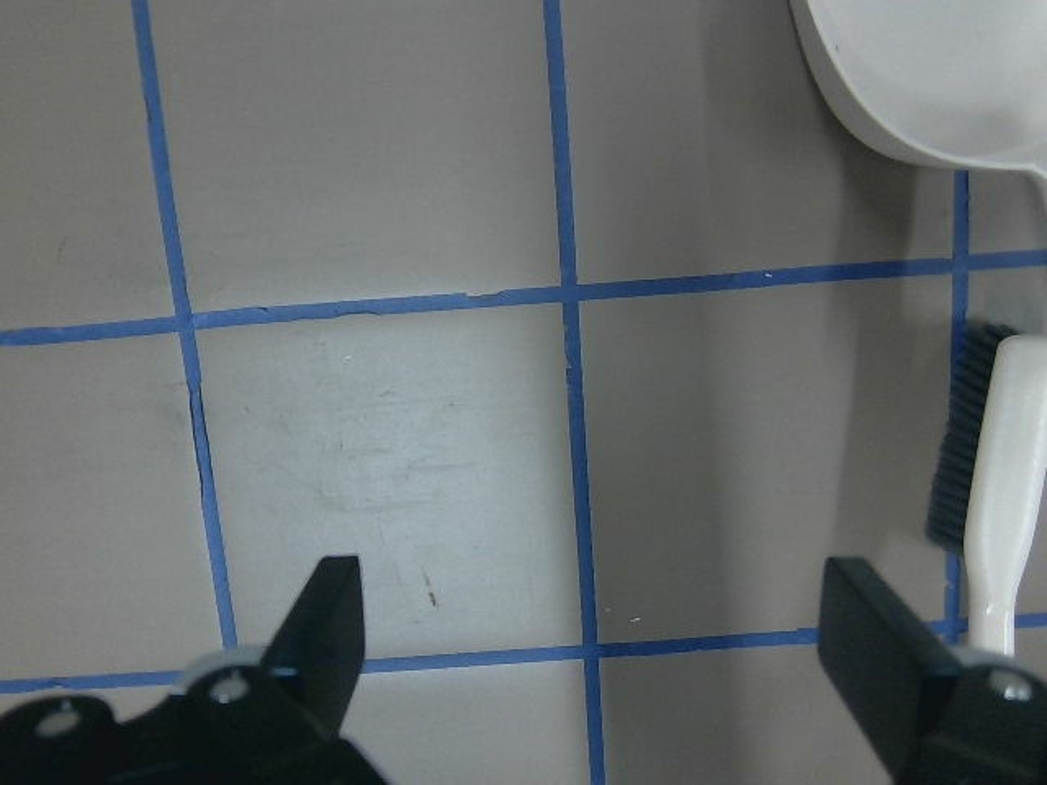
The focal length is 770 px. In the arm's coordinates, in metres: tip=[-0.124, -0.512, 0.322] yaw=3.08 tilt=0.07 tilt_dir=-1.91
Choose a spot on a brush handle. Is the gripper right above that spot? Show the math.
Brush handle: at (1011, 440)
Spot straight below the gripper: (558, 380)
Offset right in the picture ≈ 0.250 m
Offset up in the picture ≈ -0.030 m
Picture right, in the arm's axes = (cos(yaw), sin(yaw)) = (cos(3.08), sin(3.08)) = (-0.998, 0.062)
Picture up, in the arm's axes = (-sin(yaw), cos(yaw)) = (-0.062, -0.998)
Move = offset right × picture right + offset up × picture up = 0.250 × (-0.998, 0.062) + (-0.030) × (-0.062, -0.998) = (-0.248, 0.045) m
New position = tip + move = (-0.124, -0.512) + (-0.248, 0.045) = (-0.372, -0.467) m
Length of the move = √((-0.248)² + 0.045²) = 0.252 m
Lined up (within 0.02 m)? 0.252 ≥ 0.02, so no
